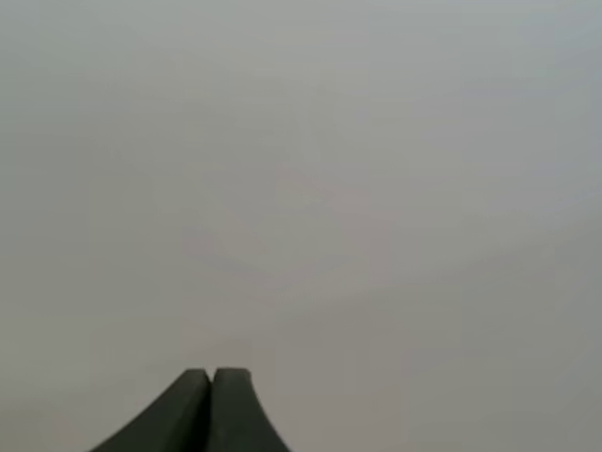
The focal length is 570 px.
From where the picture was taken, pixel [372, 200] is about 29.1 centimeters away.
In terms of distance to the camera, between pixel [350, 427] and pixel [461, 184] the larger belongs to pixel [350, 427].
From the viewpoint of this photo, pixel [45, 225] is 30.0 centimeters away.
The distance between the camera and pixel [19, 375] comes out to 33.0 centimeters.
